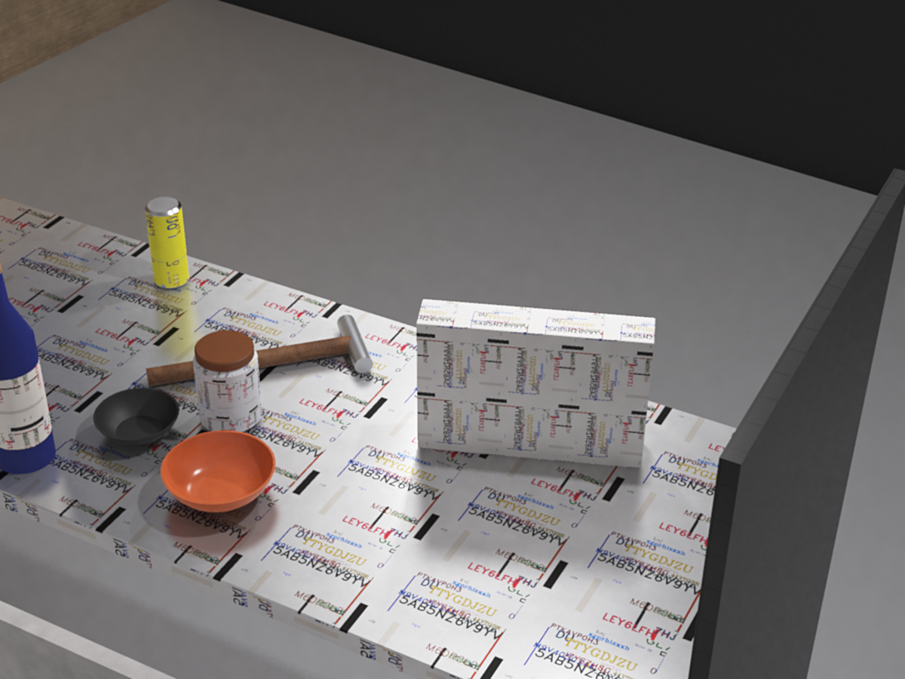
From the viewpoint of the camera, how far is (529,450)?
1981 mm

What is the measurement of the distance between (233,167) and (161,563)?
9.239ft

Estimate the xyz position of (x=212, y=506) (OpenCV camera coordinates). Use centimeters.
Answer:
(-29.1, 20.3, 185.2)

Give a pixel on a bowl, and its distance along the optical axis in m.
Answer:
(218, 470), 1.957 m

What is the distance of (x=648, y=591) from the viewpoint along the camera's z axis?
5.883 ft

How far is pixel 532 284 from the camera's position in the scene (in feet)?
13.223

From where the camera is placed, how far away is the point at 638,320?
1.897m

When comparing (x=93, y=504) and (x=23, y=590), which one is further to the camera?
(x=23, y=590)

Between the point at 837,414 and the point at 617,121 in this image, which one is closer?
the point at 837,414

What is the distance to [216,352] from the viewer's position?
1972mm

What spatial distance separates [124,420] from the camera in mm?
2040

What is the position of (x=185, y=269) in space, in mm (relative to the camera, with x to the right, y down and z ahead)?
(-402, -105, 2299)

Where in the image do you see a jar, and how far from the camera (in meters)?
(227, 381), 1.966 meters

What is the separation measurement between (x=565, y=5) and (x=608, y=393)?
300.4 cm

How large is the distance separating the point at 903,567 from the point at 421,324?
1.684 m

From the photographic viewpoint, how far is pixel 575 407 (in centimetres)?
193.0

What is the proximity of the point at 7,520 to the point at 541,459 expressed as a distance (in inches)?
66.26

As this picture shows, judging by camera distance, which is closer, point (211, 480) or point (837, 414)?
point (837, 414)

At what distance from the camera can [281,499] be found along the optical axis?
1.920m
